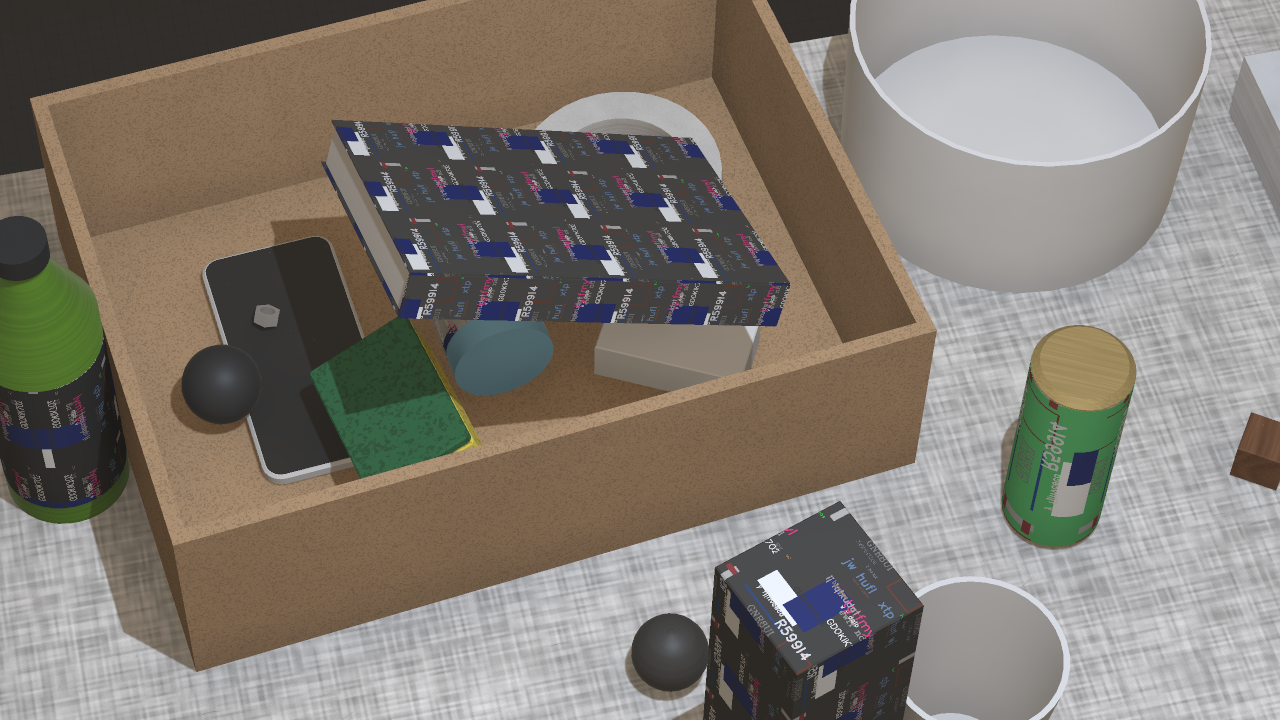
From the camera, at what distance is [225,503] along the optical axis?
1.64m

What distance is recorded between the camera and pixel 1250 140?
5.900 ft

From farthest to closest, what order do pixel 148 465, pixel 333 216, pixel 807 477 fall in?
pixel 333 216 > pixel 807 477 > pixel 148 465

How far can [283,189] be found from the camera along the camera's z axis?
5.810 feet

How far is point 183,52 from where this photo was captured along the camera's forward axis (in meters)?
3.04

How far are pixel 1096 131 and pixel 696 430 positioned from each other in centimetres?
37.7

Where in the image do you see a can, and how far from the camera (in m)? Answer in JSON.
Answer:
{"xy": [1067, 434], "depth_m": 1.554}

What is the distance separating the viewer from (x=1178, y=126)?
5.502 feet

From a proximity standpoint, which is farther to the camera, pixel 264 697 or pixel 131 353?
pixel 131 353

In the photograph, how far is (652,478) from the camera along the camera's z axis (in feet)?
5.22

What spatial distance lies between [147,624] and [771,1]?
5.314 feet

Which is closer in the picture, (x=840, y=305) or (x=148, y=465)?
(x=148, y=465)

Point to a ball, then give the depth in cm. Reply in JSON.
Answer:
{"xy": [221, 384], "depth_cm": 163.6}

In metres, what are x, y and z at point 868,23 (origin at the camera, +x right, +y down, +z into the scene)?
(0.131, -0.193, 1.773)

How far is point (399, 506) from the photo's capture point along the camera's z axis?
1531 mm

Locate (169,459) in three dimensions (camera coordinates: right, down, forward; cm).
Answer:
(-25.3, 5.3, 165.9)

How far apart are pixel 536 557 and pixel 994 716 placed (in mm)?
251

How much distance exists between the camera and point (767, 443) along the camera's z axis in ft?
5.26

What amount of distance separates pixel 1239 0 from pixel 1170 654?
470 millimetres
